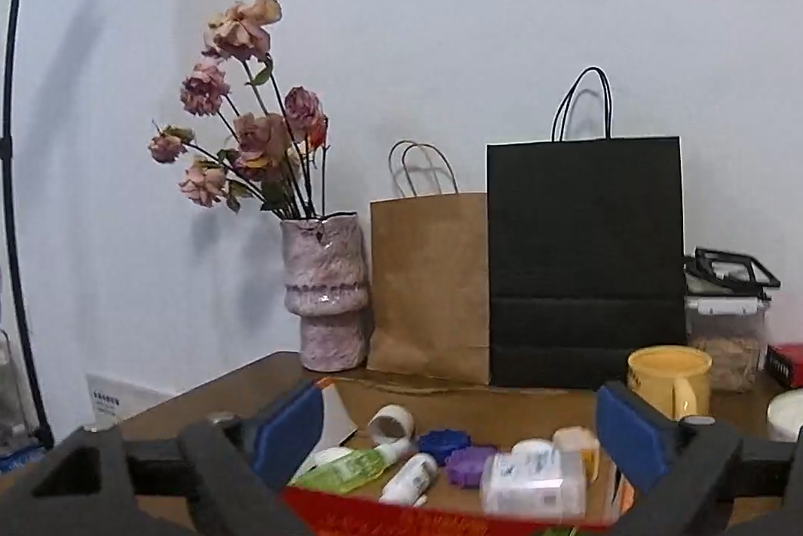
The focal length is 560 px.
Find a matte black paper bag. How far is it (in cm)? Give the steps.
Location: (583, 263)
Endpoints: (487, 242), (683, 239)
Size in pixels = √((683 - 487)² + (242 - 239)²) = 196 px
True size ≈ 25.3 cm
Depth = focal length · true size / size in pixels = 560 · 25.3 / 196 = 72.3 cm
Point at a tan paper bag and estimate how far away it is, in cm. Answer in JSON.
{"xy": [430, 286], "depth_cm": 81.6}
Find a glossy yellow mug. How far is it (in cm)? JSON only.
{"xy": [670, 378], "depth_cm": 53.7}
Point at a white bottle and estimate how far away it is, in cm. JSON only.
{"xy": [409, 478], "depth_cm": 46.3}
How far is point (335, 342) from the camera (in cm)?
85.2
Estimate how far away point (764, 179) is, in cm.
69.9
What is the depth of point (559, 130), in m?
0.79
